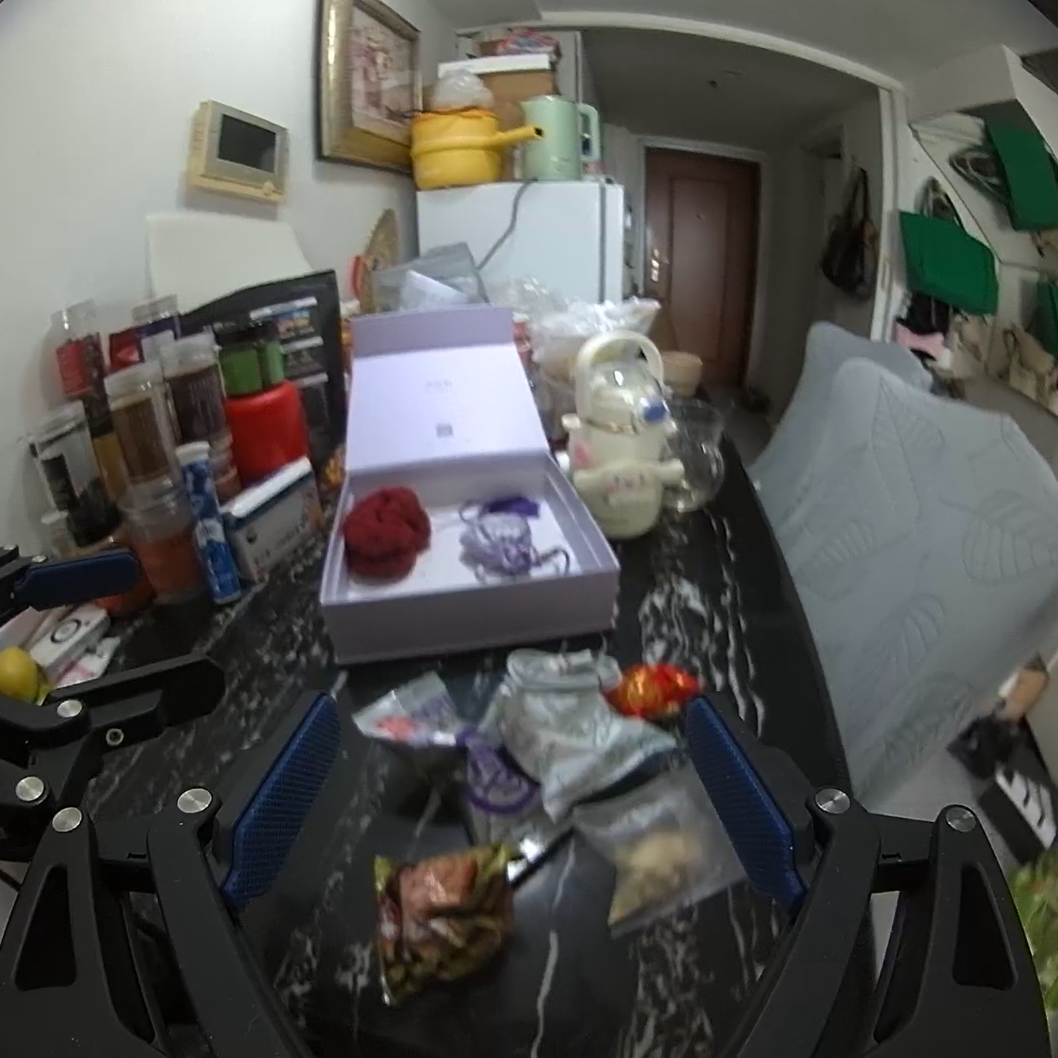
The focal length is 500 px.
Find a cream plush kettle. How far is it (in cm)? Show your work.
Location: (621, 472)
Endpoints: (568, 446), (671, 425)
Apparent span = √((671 − 568)² + (446 − 425)²) = 105 px
Actual span ≈ 9.9 cm
Distance from the camera = focal length × actual span / apparent span = 500 × 9.9 / 105 = 47.1 cm
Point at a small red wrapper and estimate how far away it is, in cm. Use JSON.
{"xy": [653, 692], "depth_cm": 30.5}
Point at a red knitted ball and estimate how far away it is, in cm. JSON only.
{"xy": [386, 531], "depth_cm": 43.3}
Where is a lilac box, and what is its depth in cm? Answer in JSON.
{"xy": [440, 405], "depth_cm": 57.3}
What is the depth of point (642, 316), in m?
0.613
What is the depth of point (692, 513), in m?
0.545
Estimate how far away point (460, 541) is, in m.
0.500
